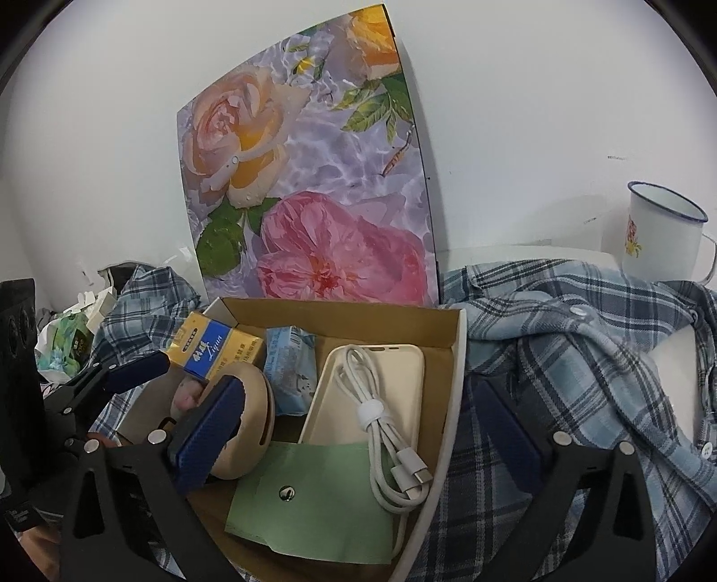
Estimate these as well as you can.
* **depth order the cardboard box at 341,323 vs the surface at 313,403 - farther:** The cardboard box at 341,323
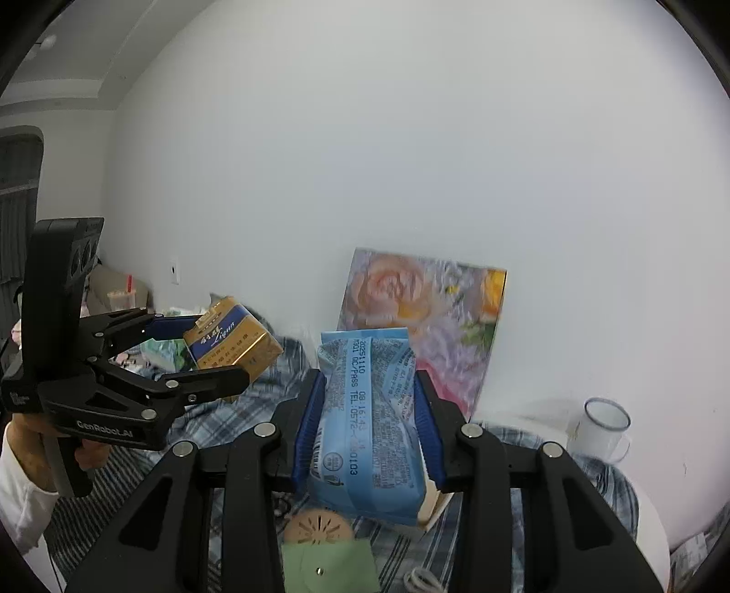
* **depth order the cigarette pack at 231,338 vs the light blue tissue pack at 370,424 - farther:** The cigarette pack
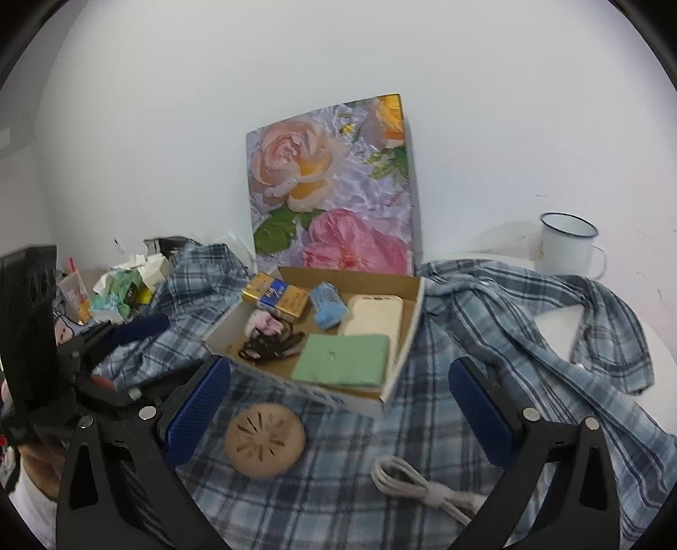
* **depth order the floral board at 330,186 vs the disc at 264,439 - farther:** The floral board
